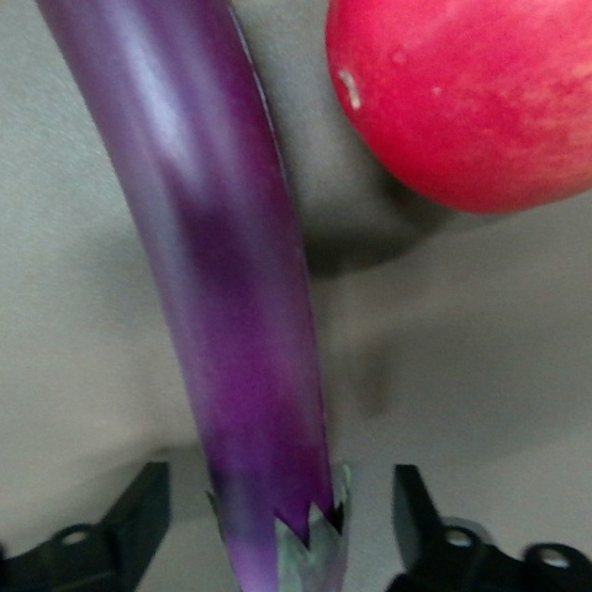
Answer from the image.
**Question:** Pulling a string tight with the eggplant at (222, 271) as the anchor and the fruit at (518, 86) as the far end, which way does it stretch in the image, left or right? Return JSON.
**Answer:** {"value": "right"}

**Question:** If a tool sweeps the fruit at (518, 86) leftward in the camera image, does the fruit at (518, 86) get closer to the eggplant at (222, 271)? Return JSON.
**Answer:** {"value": "yes"}

**Question:** If you pan a magnifier upward starting at the photo's bottom edge, which of the fruit at (518, 86) or the eggplant at (222, 271) does it pass over first? Return JSON.
**Answer:** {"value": "the eggplant"}

